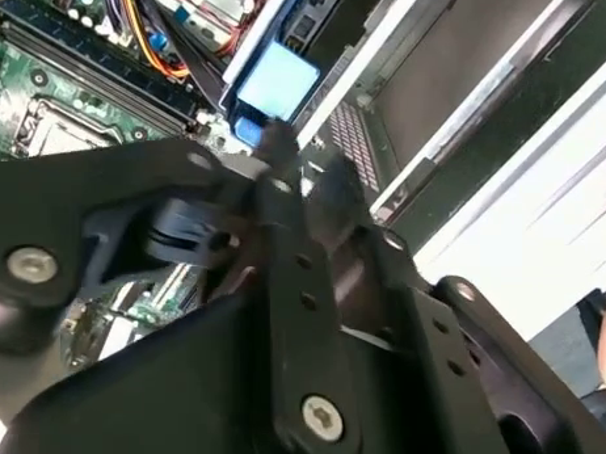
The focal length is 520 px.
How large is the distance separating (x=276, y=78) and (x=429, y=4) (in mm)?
177

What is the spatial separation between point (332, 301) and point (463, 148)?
125 millimetres

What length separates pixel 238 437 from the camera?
0.068 m

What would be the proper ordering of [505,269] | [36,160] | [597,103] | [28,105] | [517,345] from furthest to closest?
[505,269]
[597,103]
[28,105]
[517,345]
[36,160]

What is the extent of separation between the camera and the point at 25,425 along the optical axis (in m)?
0.055

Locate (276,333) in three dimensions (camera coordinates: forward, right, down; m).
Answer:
(0.076, -0.004, 0.015)

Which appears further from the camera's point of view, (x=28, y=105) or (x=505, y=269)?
(x=505, y=269)

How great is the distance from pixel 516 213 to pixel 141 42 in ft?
1.013

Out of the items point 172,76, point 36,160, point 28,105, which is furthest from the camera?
point 28,105

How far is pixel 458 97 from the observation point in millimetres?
249

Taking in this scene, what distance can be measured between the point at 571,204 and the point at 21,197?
0.423 metres

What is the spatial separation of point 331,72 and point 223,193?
0.107 m

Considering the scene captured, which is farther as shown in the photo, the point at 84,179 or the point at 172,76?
the point at 172,76

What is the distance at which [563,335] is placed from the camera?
65.96 inches

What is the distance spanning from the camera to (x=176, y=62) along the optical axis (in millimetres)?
299

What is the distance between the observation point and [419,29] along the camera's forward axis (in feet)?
1.087

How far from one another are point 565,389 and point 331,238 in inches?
2.38

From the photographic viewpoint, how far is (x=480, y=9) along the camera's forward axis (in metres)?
0.268

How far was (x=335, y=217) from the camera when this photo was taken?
139 millimetres

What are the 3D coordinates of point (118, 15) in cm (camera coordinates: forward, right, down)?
(27.2, -10.1, -11.6)

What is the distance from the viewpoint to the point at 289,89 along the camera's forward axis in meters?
0.198

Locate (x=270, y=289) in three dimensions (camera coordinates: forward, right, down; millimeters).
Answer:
(84, -5, 10)

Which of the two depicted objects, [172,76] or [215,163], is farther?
[172,76]
